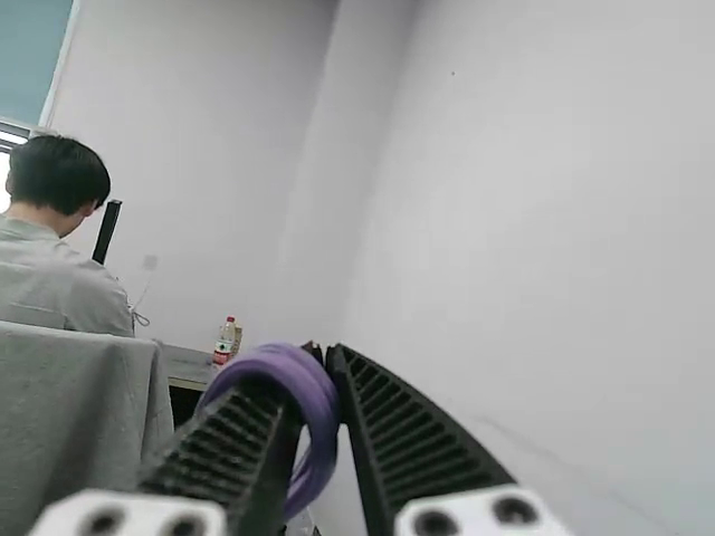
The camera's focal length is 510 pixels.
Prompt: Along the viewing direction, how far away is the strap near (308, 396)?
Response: 11.1 centimetres

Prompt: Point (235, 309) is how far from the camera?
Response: 205.9 centimetres

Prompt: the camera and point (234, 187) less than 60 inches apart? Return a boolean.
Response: false

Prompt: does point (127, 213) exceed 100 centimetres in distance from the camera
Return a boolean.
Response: true

